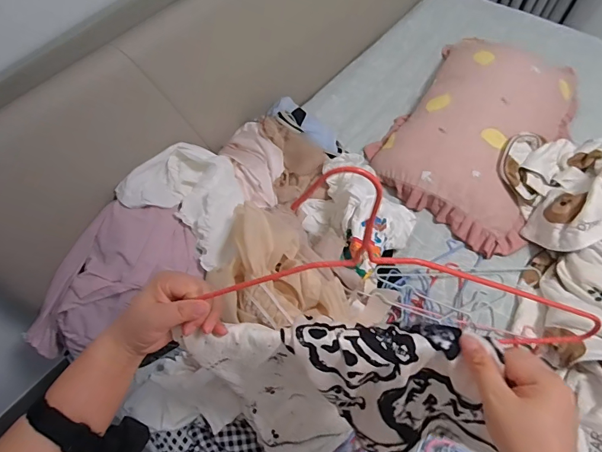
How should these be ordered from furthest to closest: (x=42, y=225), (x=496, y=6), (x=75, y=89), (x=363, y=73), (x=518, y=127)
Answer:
(x=496, y=6)
(x=363, y=73)
(x=518, y=127)
(x=42, y=225)
(x=75, y=89)

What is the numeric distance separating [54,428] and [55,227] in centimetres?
77.9

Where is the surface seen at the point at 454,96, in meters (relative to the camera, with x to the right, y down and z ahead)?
(0.428, -0.368, 1.164)

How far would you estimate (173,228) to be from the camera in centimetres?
85.2

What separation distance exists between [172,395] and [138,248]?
316mm

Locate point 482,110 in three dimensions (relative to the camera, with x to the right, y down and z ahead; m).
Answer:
(0.490, -0.318, 1.134)

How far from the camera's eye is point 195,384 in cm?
80.5

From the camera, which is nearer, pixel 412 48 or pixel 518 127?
pixel 518 127

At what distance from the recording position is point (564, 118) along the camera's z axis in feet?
4.173

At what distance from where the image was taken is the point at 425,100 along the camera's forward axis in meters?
1.209

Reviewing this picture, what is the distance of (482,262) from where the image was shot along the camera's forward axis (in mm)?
1043

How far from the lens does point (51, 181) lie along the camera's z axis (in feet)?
3.004

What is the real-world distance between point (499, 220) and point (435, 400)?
736mm

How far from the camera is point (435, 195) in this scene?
3.550 ft

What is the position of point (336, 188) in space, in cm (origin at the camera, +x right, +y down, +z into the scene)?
(8.6, -9.3, 100.2)

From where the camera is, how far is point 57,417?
0.376m

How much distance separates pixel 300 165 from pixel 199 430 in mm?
640

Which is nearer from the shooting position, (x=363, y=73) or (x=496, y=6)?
(x=363, y=73)

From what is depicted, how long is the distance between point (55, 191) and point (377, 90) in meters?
1.014

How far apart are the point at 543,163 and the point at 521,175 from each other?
0.073 m

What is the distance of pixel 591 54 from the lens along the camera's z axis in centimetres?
152.8

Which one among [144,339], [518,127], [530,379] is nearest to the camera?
[530,379]

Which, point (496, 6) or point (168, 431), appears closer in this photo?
point (168, 431)
